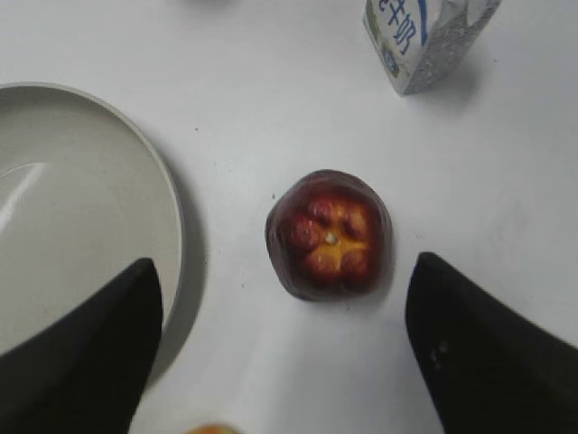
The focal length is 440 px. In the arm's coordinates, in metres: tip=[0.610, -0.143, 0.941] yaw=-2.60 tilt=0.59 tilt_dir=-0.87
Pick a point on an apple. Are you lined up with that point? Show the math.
Apple: pixel (331, 235)
Spot straight below the gripper: (301, 283)
Gap right in the image: about 0.014 m
Gap up in the image: about 0.022 m
Image right, in the arm's axes = (cos(yaw), sin(yaw)) = (cos(-2.60), sin(-2.60)) = (-0.857, -0.516)
Image up, in the arm's axes = (-sin(yaw), cos(yaw)) = (0.516, -0.857)
Move = gap right * image right + gap up * image up = 0.014 * (-0.857, -0.516) + 0.022 * (0.516, -0.857) = (-0.001, -0.026) m
Goal = tip + move = (0.610, -0.143) + (-0.001, -0.026) = (0.609, -0.169) m
Distance to move = sqrt((-0.001)^2 + (-0.026)^2) = 0.026 m
Lined up (within 0.02 m)? 0.026 >= 0.02, so no
